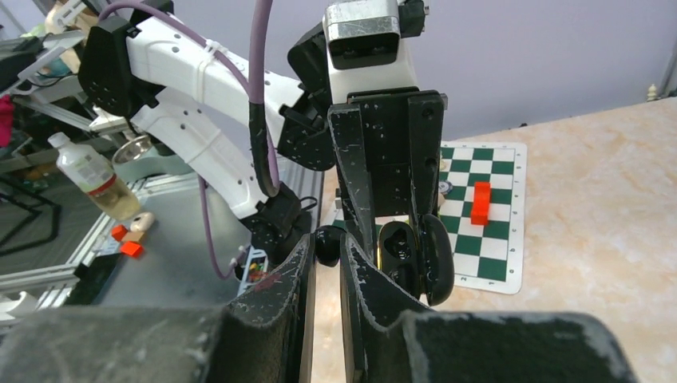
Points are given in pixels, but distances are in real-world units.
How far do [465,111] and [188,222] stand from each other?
65.9cm

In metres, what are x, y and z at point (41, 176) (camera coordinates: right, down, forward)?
(-2.581, -0.149, 2.957)

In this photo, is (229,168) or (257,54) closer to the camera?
(257,54)

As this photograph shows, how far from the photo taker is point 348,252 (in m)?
0.118

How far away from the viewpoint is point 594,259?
0.465 metres

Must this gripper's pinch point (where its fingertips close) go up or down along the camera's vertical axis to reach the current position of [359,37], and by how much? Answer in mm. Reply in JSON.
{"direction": "up", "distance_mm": 107}

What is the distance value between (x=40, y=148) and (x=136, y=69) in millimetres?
3373

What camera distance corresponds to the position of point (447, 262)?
0.594 ft

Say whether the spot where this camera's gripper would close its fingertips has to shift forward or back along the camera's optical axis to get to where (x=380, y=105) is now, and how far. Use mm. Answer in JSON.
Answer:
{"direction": "forward", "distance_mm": 78}

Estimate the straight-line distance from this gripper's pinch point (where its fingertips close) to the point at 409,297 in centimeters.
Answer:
7.2

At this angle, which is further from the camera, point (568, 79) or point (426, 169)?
point (568, 79)

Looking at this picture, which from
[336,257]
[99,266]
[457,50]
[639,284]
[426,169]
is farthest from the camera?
[99,266]

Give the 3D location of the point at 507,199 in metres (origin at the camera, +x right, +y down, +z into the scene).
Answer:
(0.283, 0.009, 0.577)

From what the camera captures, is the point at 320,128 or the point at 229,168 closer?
the point at 320,128

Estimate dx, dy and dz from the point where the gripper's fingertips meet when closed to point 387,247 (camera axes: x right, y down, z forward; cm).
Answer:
(3.3, 1.1, 5.6)

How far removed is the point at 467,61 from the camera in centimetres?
68.2

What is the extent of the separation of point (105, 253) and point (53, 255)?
1.951 metres

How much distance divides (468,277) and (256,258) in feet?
1.190

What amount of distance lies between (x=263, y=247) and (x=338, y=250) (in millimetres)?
410

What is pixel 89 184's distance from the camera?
0.738 meters

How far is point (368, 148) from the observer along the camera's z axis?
0.246m

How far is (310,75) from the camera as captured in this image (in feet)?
1.019

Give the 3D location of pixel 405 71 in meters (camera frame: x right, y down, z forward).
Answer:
(0.044, -0.081, 0.228)

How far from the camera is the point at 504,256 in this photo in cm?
50.4

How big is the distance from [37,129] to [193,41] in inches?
130.47

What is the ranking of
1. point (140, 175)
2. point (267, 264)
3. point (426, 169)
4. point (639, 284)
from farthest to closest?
point (140, 175)
point (267, 264)
point (639, 284)
point (426, 169)

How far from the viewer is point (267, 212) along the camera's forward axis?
49.1 cm
